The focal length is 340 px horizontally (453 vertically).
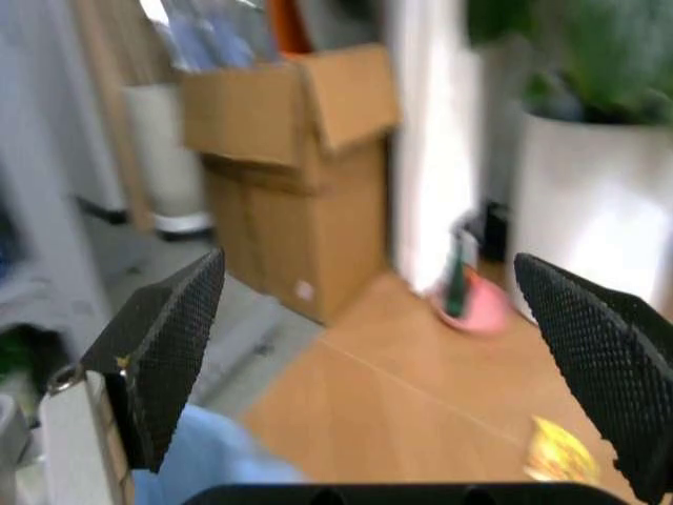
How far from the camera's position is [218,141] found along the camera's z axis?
0.984m

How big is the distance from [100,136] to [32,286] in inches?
52.93

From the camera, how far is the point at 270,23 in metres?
1.244

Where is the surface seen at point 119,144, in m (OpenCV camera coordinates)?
(-0.990, -0.380, 1.546)

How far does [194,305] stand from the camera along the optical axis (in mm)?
100

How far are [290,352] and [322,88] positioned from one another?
20.76 inches

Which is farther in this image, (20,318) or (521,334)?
(521,334)

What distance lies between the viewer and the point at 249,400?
828 mm

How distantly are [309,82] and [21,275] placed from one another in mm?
607

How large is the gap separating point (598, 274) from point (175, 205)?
4.840 ft

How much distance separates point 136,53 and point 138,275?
0.716 metres

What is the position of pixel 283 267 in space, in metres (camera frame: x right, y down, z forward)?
(-0.155, 0.030, 1.042)

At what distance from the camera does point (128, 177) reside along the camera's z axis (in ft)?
5.171

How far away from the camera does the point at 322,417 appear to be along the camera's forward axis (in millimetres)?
771

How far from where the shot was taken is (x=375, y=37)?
1288mm

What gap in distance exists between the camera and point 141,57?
4.699 ft

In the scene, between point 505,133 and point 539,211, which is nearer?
point 539,211

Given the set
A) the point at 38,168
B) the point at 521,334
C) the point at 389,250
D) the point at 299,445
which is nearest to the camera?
the point at 38,168

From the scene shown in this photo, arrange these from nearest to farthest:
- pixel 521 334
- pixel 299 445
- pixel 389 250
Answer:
pixel 299 445
pixel 521 334
pixel 389 250

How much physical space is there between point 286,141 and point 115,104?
112.8 cm

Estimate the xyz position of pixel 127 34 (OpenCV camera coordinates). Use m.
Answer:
(-0.865, -0.693, 1.403)

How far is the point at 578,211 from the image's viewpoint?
761mm

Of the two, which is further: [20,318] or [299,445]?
[299,445]
